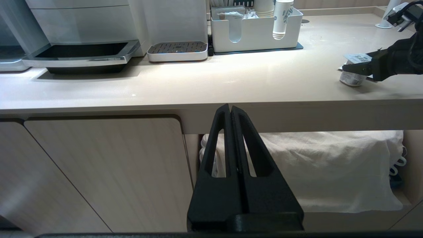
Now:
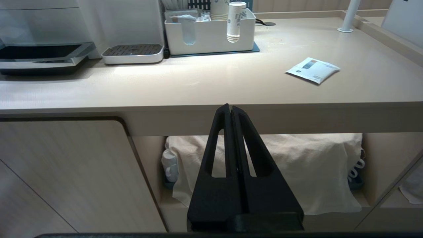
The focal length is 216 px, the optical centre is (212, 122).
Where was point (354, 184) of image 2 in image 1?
[393, 182]
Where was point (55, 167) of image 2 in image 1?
[102, 165]
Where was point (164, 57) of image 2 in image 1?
[208, 54]
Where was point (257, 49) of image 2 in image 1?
[301, 46]
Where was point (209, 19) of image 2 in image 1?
[255, 16]
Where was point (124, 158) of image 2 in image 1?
[175, 156]
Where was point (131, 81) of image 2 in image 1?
[183, 79]
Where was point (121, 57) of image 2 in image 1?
[167, 54]
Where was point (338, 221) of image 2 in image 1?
[375, 219]
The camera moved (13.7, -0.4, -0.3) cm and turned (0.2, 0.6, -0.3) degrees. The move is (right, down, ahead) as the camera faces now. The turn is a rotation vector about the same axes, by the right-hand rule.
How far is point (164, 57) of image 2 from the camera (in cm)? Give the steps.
Match in image 1: (208, 54)
Lens distortion: small
Corrected for the turn = (208, 54) rotated by (-0.2, -0.6, 0.3) degrees = (206, 55)
Parallax in x = 206 - 164 = 42 px
Pixels from centre = 206 - 212 = -6 px
Depth = (focal length * move right - pixels from centre * move ahead) / parallax = (216 * 13.7 - (-6) * (-0.3)) / 42 = (2959.2 - 1.8) / 42 = 2957.4 / 42 = 70.4 cm
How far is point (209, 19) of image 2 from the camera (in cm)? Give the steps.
Match in image 1: (255, 16)
Lens distortion: small
Corrected for the turn = (255, 16) rotated by (-0.2, -0.6, 0.3) degrees = (253, 17)
Parallax in x = 253 - 209 = 44 px
Pixels from centre = 253 - 212 = 41 px
Depth = (focal length * move right - pixels from centre * move ahead) / parallax = (216 * 13.7 - 41 * (-0.3)) / 44 = (2959.2 - (-12.3)) / 44 = 2971.5 / 44 = 67.5 cm
